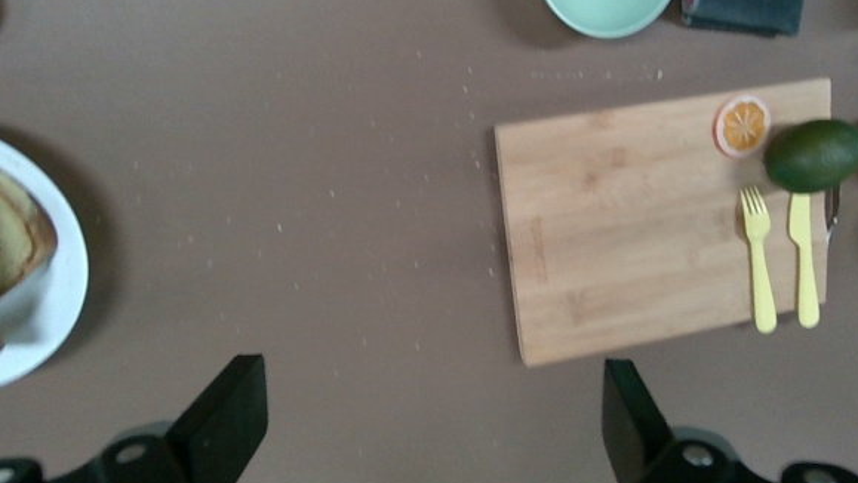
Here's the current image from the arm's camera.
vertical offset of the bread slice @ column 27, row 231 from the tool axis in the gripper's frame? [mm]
down: 24 millimeters
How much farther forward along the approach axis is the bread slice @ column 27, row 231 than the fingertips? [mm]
~275 millimeters
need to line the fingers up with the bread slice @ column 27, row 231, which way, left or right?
left
